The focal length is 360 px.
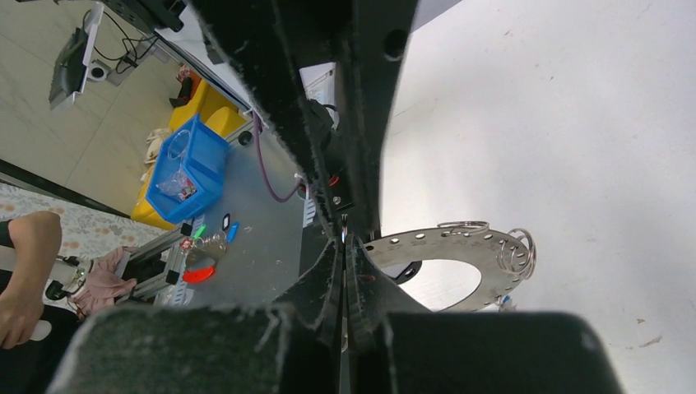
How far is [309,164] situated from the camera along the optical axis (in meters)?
0.127

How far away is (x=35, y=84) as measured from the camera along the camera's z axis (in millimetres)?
2279

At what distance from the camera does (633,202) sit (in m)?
0.330

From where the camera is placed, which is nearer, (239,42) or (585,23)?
(239,42)

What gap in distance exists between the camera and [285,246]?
61.5 centimetres

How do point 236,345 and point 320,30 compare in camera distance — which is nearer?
point 236,345

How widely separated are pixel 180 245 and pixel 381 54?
87.0 cm

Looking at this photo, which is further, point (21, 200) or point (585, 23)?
point (21, 200)

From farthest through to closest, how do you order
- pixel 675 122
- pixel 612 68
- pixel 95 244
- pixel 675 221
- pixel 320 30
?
pixel 95 244, pixel 612 68, pixel 675 122, pixel 675 221, pixel 320 30

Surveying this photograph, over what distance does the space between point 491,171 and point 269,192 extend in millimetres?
448

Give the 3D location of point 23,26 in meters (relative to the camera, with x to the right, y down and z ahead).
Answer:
(-2.124, -1.114, 2.322)

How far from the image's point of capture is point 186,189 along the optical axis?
876mm

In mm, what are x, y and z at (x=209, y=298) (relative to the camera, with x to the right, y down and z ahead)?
(-267, 195, 679)

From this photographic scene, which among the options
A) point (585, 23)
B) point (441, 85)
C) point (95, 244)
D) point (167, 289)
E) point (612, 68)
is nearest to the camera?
point (612, 68)

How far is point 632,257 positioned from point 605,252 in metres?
0.020

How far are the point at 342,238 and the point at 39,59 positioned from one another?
10.326ft

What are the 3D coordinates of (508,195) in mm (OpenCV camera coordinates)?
(187, -2, 411)

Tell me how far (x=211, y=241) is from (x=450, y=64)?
59.4 centimetres

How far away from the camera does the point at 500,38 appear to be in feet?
1.803

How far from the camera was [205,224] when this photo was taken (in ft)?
2.734

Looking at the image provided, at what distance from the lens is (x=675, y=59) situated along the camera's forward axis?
37.3 cm

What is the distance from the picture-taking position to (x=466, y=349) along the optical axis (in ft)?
0.101

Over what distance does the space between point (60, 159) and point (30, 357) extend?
1.967 m
